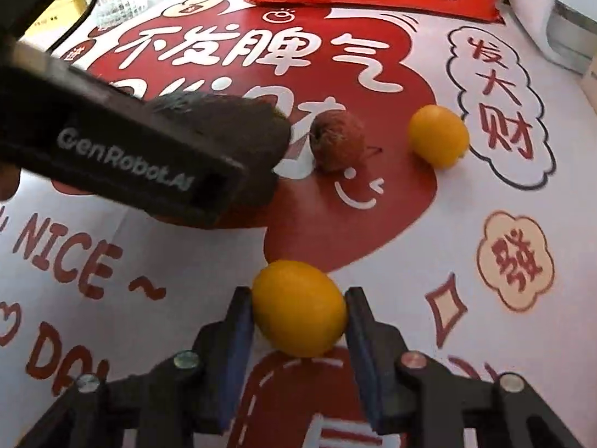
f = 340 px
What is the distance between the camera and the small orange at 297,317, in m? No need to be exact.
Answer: approximately 0.10 m
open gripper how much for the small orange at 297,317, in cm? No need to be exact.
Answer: approximately 3 cm
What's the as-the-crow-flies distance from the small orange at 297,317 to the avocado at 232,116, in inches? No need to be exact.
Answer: approximately 4 in
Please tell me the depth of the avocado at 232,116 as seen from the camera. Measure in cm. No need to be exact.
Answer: approximately 14 cm
